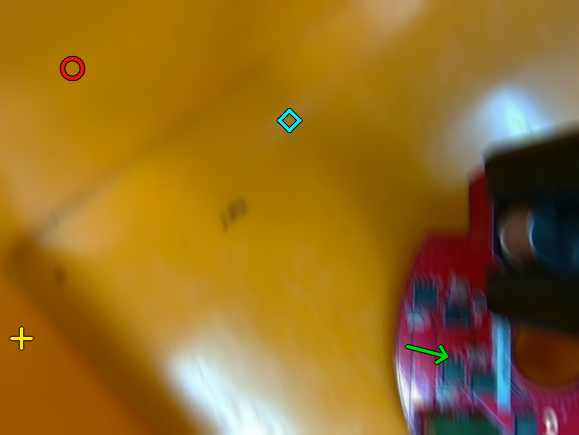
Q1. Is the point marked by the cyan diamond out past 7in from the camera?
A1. No

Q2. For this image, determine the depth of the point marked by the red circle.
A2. About 2.6in

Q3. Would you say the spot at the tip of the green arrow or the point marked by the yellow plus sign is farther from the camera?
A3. The spot at the tip of the green arrow

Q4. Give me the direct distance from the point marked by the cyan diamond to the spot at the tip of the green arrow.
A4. About 2.8in

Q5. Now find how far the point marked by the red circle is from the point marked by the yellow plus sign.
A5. About 2.0in

